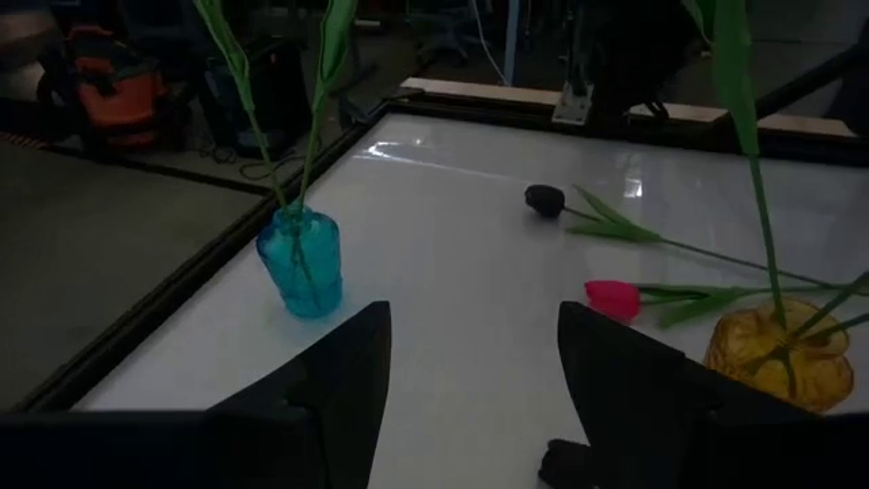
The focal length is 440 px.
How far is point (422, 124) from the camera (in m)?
0.746
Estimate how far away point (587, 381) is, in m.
0.090
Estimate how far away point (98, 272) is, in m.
1.789
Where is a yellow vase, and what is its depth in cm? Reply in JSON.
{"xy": [750, 334], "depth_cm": 26.8}
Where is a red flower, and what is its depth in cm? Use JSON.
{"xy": [614, 296], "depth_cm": 38.2}
